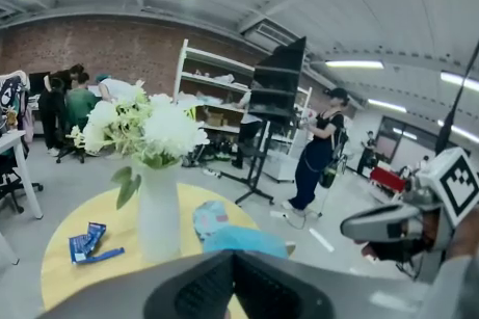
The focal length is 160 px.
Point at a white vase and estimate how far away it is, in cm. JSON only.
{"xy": [158, 193], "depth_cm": 24.7}
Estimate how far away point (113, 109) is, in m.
0.150
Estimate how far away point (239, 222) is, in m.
0.498
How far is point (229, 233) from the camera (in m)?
0.303
